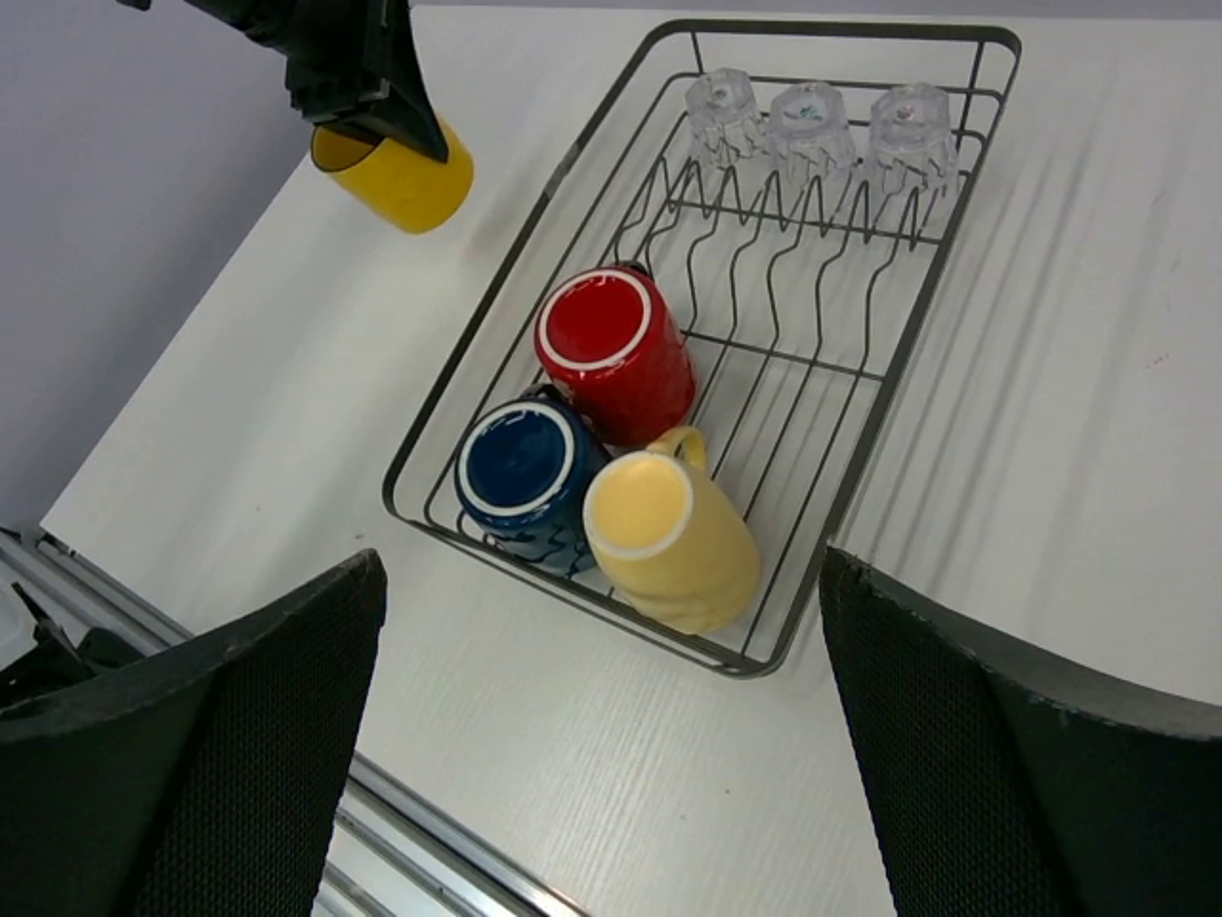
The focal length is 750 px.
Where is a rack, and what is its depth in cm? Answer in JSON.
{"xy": [799, 291], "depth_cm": 52.9}
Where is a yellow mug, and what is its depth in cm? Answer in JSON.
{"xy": [673, 543], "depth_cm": 34.7}
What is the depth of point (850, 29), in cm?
47.2
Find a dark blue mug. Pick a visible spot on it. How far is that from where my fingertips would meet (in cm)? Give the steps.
Where the fingertips would meet: pixel (597, 564), depth ≈ 14.9 cm
Dark blue mug: pixel (527, 463), depth ≈ 41.6 cm
Ahead = object depth - fingertip depth = 41.6 - 14.9 = 26.7 cm
Right of the fingertips ≈ -4.2 cm
Down from the fingertips ≈ -1.9 cm
Total distance = √(ahead² + right² + down²) = √(26.7² + (-4.2)² + (-1.9)²) = 27.1 cm
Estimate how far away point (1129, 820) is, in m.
0.060
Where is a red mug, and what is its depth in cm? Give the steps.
Position in the image: (608, 342)
Edges: (558, 387), (674, 328)
Size in the image = √((674 - 558)² + (387 - 328)²) = 130 px
Physical size ≈ 7.6 cm
Depth = focal length × physical size / size in the image = 750 × 7.6 / 130 = 43.8 cm
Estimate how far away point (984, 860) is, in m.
0.083
